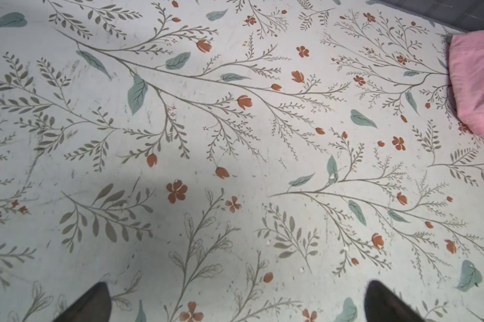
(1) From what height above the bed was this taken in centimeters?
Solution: 19.5 cm
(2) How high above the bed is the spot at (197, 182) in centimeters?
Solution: 0.0 cm
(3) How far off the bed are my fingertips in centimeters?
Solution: 9.1 cm
